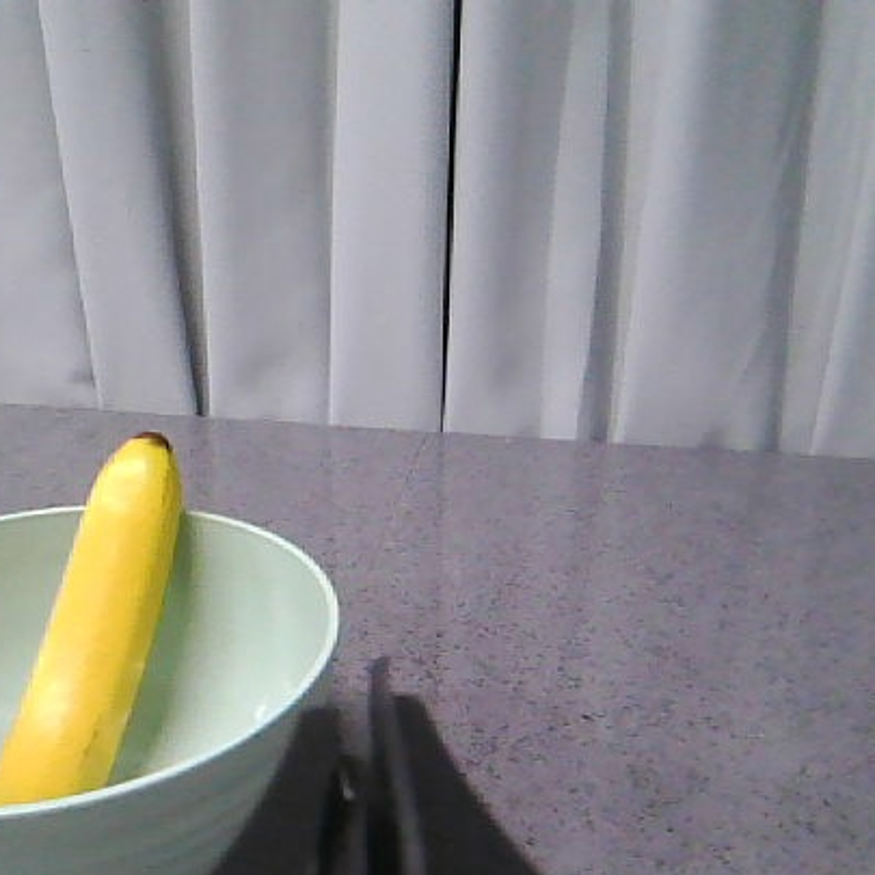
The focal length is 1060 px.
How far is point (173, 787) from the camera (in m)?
0.29
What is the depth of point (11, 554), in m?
0.45
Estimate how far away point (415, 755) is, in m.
0.10
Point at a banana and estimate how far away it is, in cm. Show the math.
Position in the image: (59, 750)
Opposite edges: (52, 612), (150, 647)
Size in pixels = √((150 - 52)² + (647 - 612)²) = 104 px
Physical size ≈ 4.0 cm
Distance = focal length · physical size / size in pixels = 1060 · 4.0 / 104 = 40.8 cm
